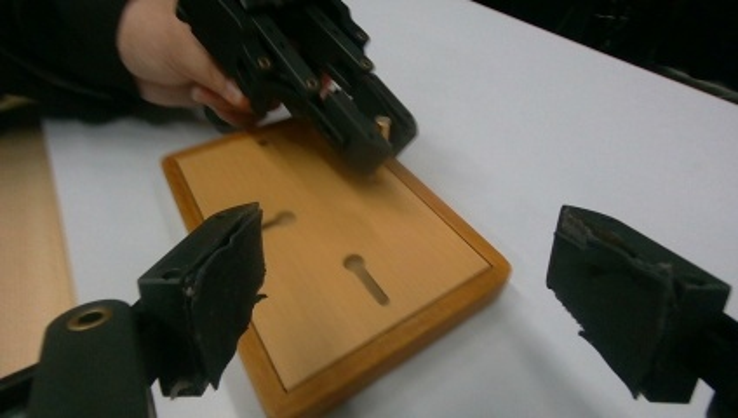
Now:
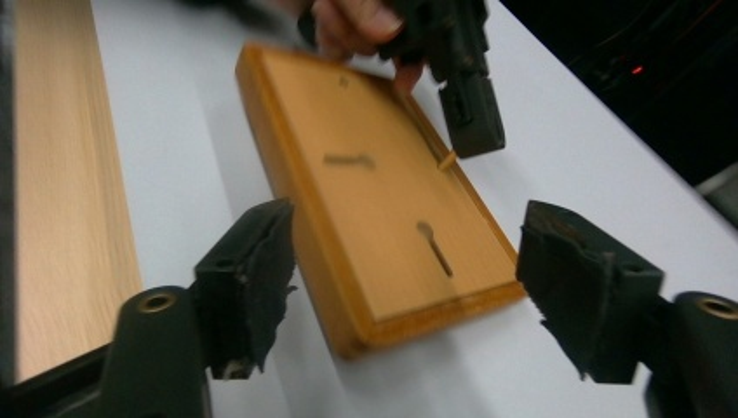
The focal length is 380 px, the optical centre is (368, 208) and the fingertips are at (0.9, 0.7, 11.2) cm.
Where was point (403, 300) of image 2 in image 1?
[323, 354]
